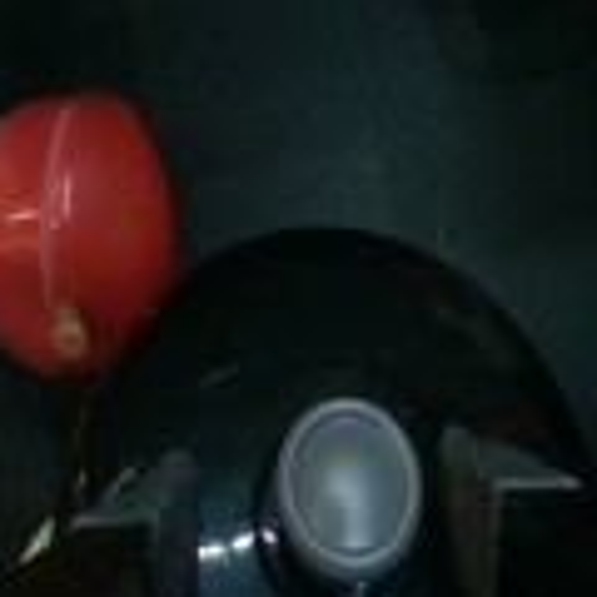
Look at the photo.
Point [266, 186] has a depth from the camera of 227 mm.
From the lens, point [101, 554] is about 101 mm away.
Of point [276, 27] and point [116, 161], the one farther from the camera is point [276, 27].
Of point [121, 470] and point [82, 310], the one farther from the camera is point [82, 310].
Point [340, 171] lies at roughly 228 mm from the camera.
